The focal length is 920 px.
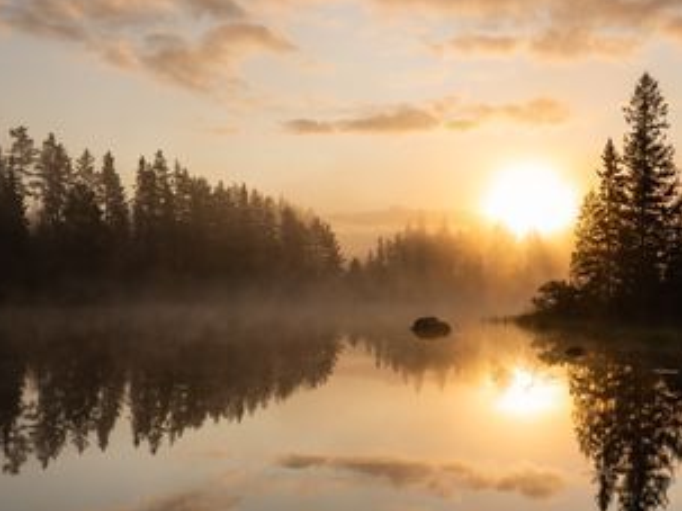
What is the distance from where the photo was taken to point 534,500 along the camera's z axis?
15535 mm

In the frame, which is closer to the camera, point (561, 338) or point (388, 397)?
point (388, 397)

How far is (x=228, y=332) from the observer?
67638 mm

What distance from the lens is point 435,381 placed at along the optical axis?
120ft

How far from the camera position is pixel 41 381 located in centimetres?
3224

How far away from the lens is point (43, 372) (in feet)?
116

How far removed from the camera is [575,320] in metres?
76.8

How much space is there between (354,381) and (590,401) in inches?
412

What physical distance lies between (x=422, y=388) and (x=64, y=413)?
13.7m

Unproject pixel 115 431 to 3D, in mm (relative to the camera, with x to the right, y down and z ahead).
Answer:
(-5218, 4139, 22216)

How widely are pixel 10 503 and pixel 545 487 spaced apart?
9.10 metres

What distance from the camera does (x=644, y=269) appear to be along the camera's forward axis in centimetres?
6818

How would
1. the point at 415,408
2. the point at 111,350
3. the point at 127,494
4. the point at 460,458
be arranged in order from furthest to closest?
the point at 111,350
the point at 415,408
the point at 460,458
the point at 127,494

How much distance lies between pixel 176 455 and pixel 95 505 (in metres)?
4.24

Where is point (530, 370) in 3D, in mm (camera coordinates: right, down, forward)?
(8603, 5223, 41147)

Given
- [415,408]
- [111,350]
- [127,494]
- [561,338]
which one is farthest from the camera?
[561,338]

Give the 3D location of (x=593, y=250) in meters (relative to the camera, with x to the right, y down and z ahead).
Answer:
(21.01, -0.36, 75.25)

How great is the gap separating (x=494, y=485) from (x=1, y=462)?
947 centimetres

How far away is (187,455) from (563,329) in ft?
192

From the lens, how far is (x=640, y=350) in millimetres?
51412

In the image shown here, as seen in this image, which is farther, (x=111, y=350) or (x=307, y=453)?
(x=111, y=350)

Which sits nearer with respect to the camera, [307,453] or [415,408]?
[307,453]

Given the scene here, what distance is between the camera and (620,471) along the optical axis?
693 inches
